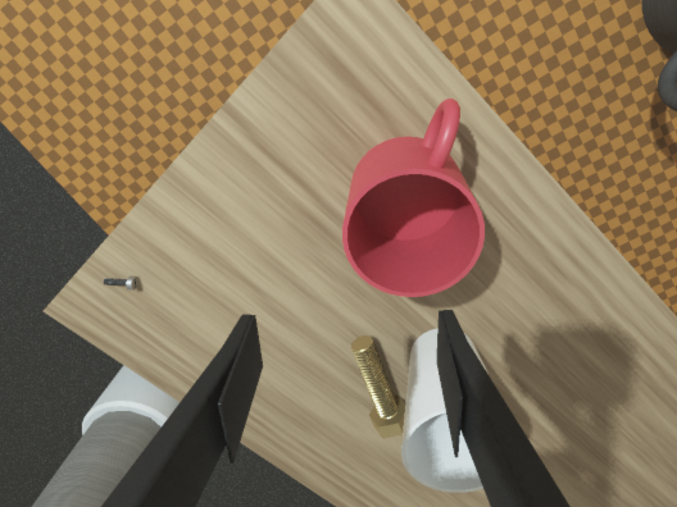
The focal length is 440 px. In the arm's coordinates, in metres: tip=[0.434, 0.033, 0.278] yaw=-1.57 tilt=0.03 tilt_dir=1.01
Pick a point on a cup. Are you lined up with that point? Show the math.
Cup: at (434, 434)
Where the gripper would land: (365, 176)
Offset right in the image ≈ 0.051 m
Offset up in the image ≈ -0.197 m
Image right, in the arm's axes = (cos(yaw), sin(yaw)) = (cos(-1.57), sin(-1.57)) = (0.001, -1.000)
Image up, in the arm's axes = (-sin(yaw), cos(yaw)) = (1.000, 0.001)
Move = offset right * image right + offset up * image up = 0.051 * (0.001, -1.000) + (-0.197) * (1.000, 0.001) = (-0.197, -0.051) m
New position = tip + move = (0.434, 0.033) + (-0.197, -0.051) = (0.237, -0.018) m
Length of the move = sqrt((-0.197)^2 + (-0.051)^2) = 0.203 m
Lined up (within 0.02 m)? 0.203 >= 0.02, so no
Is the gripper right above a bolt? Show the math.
Bolt: at (378, 389)
Where the gripper would land: (365, 176)
Offset right in the image ≈ 0.007 m
Offset up in the image ≈ -0.184 m
Image right, in the arm's axes = (cos(yaw), sin(yaw)) = (cos(-1.57), sin(-1.57)) = (0.001, -1.000)
Image up, in the arm's axes = (-sin(yaw), cos(yaw)) = (1.000, 0.001)
Move = offset right * image right + offset up * image up = 0.007 * (0.001, -1.000) + (-0.184) * (1.000, 0.001) = (-0.184, -0.007) m
New position = tip + move = (0.434, 0.033) + (-0.184, -0.007) = (0.250, 0.026) m
Length of the move = sqrt((-0.184)^2 + (-0.007)^2) = 0.184 m
Lined up (within 0.02 m)? 0.184 >= 0.02, so no
